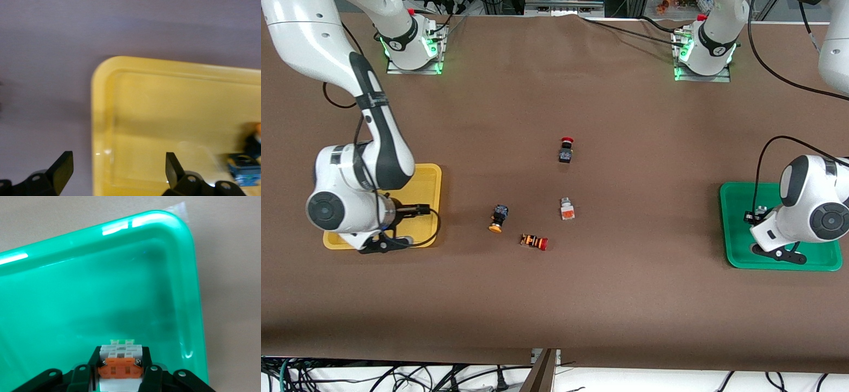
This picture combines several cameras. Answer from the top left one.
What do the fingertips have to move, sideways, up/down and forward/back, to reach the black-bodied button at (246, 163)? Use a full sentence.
I can touch the black-bodied button at (246, 163) with my fingertips by moving 18.1 cm to the right, 4.3 cm down and 6.1 cm forward.

